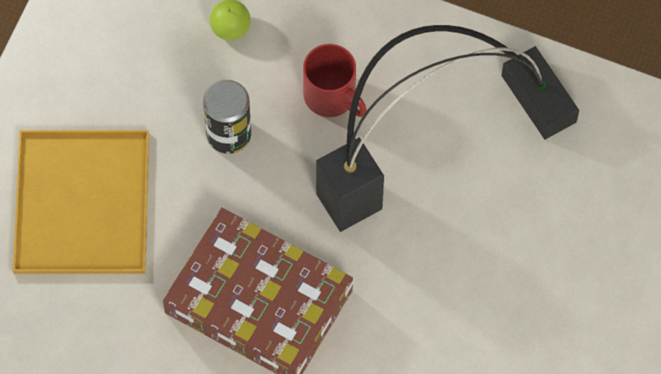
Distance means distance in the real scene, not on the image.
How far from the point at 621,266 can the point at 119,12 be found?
833mm

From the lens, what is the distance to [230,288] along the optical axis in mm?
3618

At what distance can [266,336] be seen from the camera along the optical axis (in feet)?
11.781

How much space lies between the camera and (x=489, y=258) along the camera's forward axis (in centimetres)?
369.7

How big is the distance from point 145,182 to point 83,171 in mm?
93

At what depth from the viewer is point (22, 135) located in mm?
3764

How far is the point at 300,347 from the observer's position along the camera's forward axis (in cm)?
358.6

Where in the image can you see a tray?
(81,202)

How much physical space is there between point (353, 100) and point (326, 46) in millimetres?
185

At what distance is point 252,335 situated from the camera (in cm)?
359.2

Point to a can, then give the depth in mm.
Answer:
[227, 116], 3647 mm

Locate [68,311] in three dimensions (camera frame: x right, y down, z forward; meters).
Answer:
(-0.370, 0.176, 3.664)

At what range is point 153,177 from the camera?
374.3cm

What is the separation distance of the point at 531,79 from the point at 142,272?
625 millimetres

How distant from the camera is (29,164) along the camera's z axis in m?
3.747

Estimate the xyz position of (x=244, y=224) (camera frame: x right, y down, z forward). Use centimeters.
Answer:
(-12.2, 5.2, 365.5)
